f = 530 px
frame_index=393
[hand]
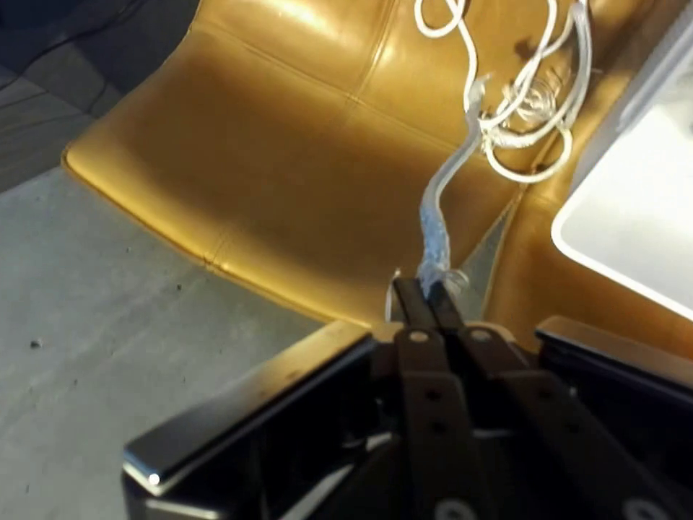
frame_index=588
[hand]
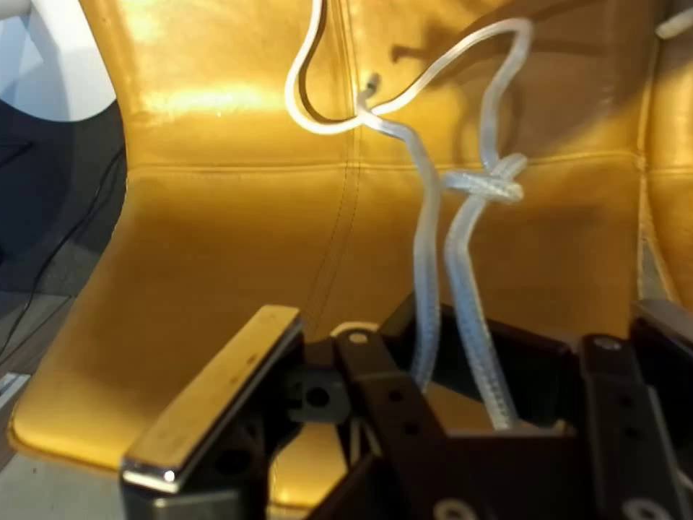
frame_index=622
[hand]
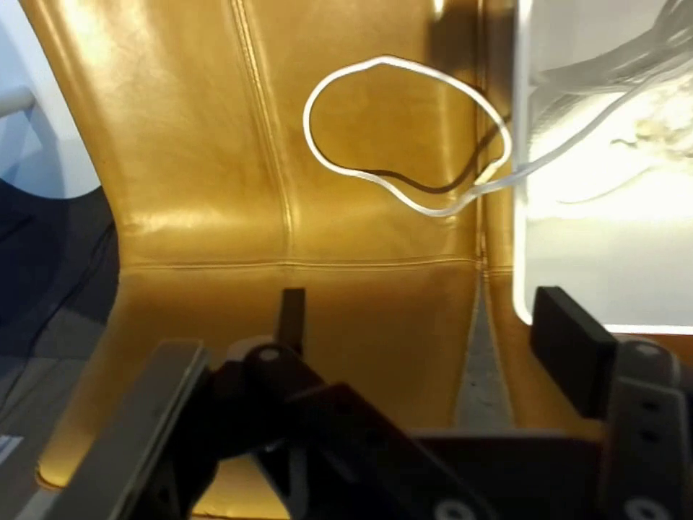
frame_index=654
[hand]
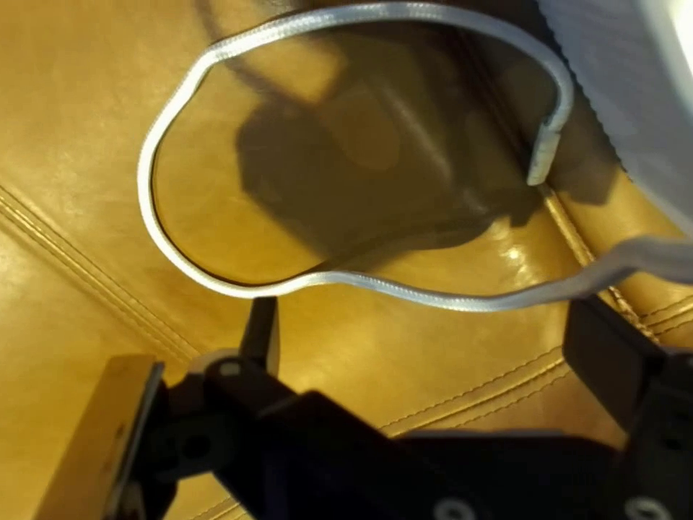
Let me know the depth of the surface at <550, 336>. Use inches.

10 in

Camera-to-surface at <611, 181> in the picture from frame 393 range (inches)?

21 in

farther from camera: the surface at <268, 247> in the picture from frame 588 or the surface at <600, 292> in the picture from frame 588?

The surface at <268, 247> in the picture from frame 588

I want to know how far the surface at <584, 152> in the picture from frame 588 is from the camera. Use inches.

15 in

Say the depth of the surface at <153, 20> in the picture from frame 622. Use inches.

20 in

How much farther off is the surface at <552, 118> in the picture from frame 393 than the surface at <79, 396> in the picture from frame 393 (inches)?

3 in

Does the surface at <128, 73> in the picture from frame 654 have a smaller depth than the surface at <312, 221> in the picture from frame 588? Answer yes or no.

Yes

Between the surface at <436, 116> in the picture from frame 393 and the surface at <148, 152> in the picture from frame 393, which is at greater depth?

The surface at <436, 116> in the picture from frame 393

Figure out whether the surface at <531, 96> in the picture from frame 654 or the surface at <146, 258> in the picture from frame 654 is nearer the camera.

The surface at <531, 96> in the picture from frame 654

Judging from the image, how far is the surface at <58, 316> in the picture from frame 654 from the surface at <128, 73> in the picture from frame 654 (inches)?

6 in

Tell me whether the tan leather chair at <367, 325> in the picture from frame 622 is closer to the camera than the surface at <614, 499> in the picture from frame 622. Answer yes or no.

No

